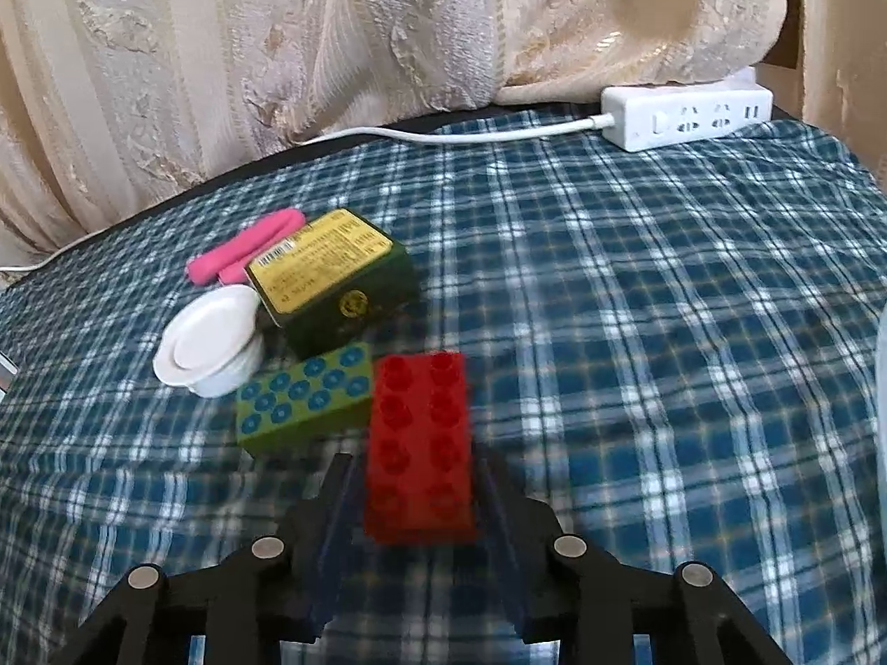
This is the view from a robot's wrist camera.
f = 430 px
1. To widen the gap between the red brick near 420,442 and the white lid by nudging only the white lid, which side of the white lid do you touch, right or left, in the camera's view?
right
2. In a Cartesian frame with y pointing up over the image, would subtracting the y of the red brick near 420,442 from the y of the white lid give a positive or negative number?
positive
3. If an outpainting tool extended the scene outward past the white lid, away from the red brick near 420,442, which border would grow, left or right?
left
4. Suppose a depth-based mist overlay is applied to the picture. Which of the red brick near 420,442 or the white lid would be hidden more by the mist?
the white lid
